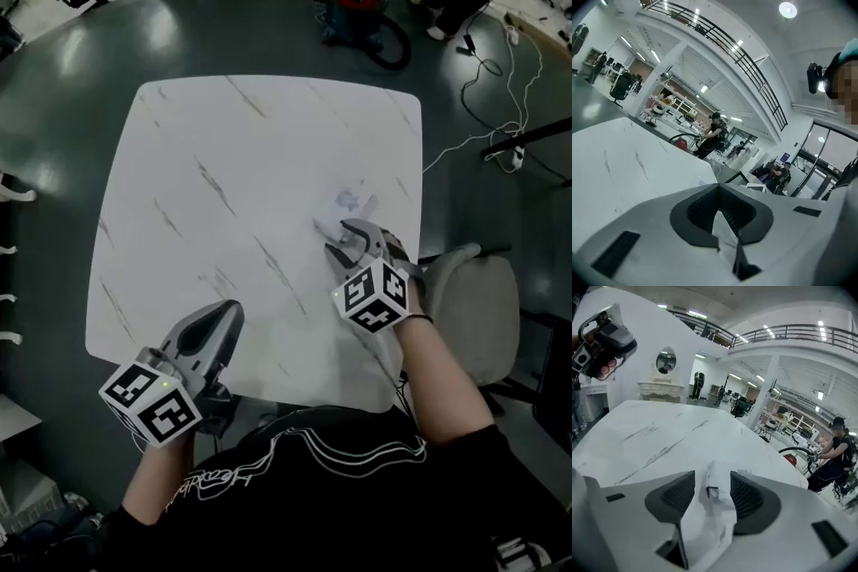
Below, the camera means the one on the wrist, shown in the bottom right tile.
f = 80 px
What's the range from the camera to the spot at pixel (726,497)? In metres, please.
0.114 m
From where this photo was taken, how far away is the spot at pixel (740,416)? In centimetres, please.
341.7 cm
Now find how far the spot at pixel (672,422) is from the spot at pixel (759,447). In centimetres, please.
35.8 cm
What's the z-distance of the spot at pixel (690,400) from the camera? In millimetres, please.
3956 mm
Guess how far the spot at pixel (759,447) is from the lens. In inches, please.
12.5 in
